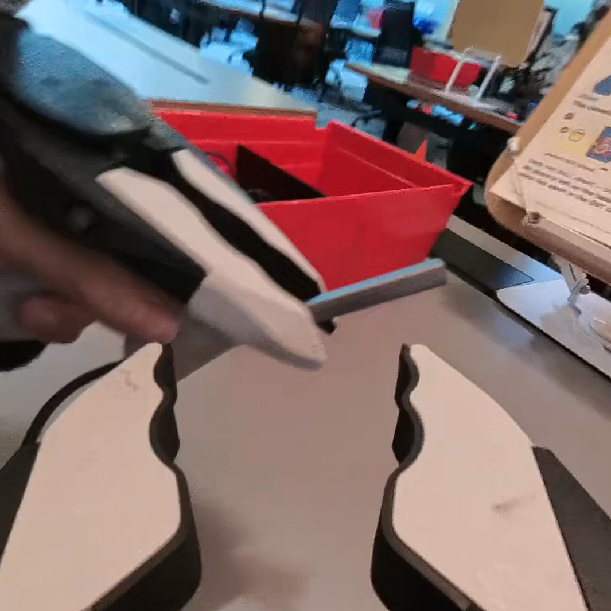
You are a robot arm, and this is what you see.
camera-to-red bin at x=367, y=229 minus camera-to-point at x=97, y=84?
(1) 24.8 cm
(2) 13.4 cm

(1) 24.8 cm

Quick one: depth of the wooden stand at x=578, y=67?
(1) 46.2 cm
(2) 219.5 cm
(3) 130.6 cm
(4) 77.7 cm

(1) 46.2 cm

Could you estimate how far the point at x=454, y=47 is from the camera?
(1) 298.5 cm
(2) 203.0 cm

(2) 203.0 cm

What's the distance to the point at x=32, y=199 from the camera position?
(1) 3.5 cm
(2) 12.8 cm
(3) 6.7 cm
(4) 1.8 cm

(2) 12.8 cm

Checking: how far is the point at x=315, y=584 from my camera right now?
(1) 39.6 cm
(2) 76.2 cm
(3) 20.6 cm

(3) 20.6 cm

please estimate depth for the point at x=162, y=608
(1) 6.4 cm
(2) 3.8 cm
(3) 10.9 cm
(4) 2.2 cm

(1) 6.4 cm

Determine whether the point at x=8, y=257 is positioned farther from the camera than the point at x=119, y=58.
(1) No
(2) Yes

(1) No

